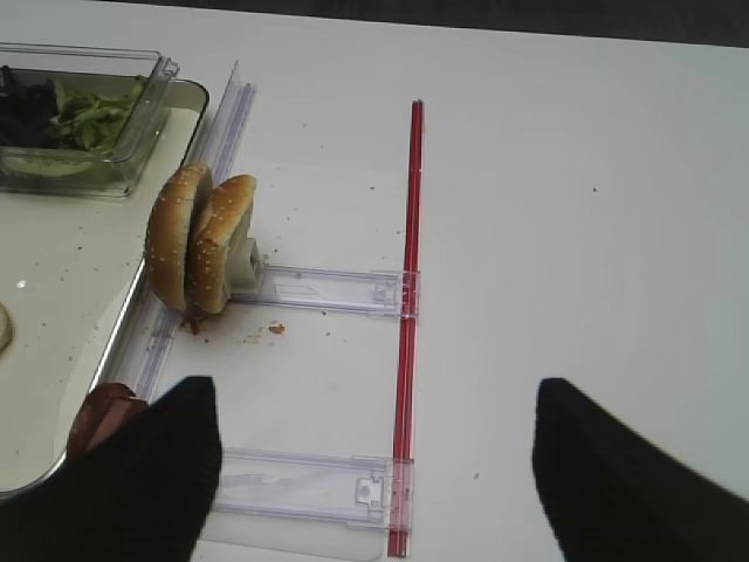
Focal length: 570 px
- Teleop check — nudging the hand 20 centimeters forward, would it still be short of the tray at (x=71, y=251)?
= Yes.
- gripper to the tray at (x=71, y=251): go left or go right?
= left
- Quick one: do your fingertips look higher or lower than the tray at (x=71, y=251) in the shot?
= Lower.
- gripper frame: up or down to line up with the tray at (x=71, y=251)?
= Down.
